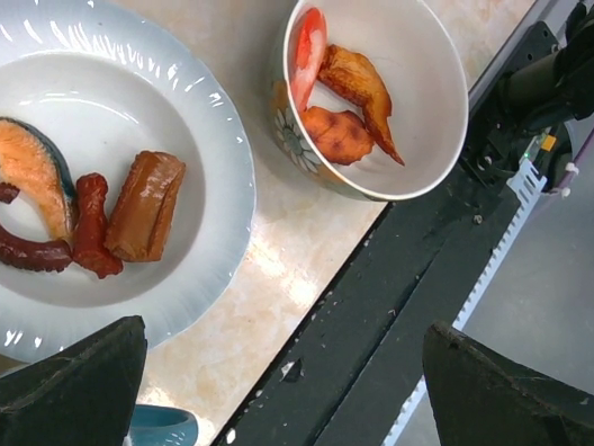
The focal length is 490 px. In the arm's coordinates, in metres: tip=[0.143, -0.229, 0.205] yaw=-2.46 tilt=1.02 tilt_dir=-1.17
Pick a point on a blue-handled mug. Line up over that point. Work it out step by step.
Blue-handled mug: pixel (163, 430)
Where the gripper would land: (169, 324)
Offset right in the image ≈ -0.012 m
Offset up in the image ≈ -0.052 m
Image right, in the arm's axes = (cos(yaw), sin(yaw)) = (cos(-2.46), sin(-2.46)) = (-0.777, -0.630)
Image up, in the arm's axes = (-sin(yaw), cos(yaw)) = (0.630, -0.777)
Move = offset right × image right + offset up × image up = -0.012 × (-0.777, -0.630) + (-0.052) × (0.630, -0.777) = (-0.023, 0.048) m
Target = tip + move = (0.143, -0.229) + (-0.023, 0.048) = (0.120, -0.181) m
Distance to move = √((-0.023)² + 0.048²) = 0.053 m
Lined up to begin with (within 0.02 m)? 0.053 ≥ 0.02, so no
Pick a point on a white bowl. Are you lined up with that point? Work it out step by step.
White bowl: pixel (392, 30)
Where the gripper would land: (169, 324)
Offset right in the image ≈ 0.160 m
Offset up in the image ≈ 0.220 m
Image right, in the arm's axes = (cos(yaw), sin(yaw)) = (cos(-2.46), sin(-2.46)) = (-0.777, -0.630)
Image up, in the arm's axes = (-sin(yaw), cos(yaw)) = (0.630, -0.777)
Move = offset right × image right + offset up × image up = 0.160 × (-0.777, -0.630) + 0.220 × (0.630, -0.777) = (0.014, -0.272) m
Target = tip + move = (0.143, -0.229) + (0.014, -0.272) = (0.157, -0.501) m
Distance to move = √(0.014² + (-0.272)²) = 0.272 m
Lined up (within 0.02 m)? 0.272 ≥ 0.02, so no
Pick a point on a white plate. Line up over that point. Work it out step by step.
White plate: pixel (63, 64)
Where the gripper would land: (169, 324)
Offset right in the image ≈ -0.065 m
Offset up in the image ≈ 0.150 m
Image right, in the arm's axes = (cos(yaw), sin(yaw)) = (cos(-2.46), sin(-2.46)) = (-0.777, -0.630)
Image up, in the arm's axes = (-sin(yaw), cos(yaw)) = (0.630, -0.777)
Move = offset right × image right + offset up × image up = -0.065 × (-0.777, -0.630) + 0.150 × (0.630, -0.777) = (0.145, -0.076) m
Target = tip + move = (0.143, -0.229) + (0.145, -0.076) = (0.288, -0.305) m
Distance to move = √(0.145² + (-0.076)²) = 0.164 m
Lined up to begin with (within 0.02 m)? 0.164 ≥ 0.02, so no
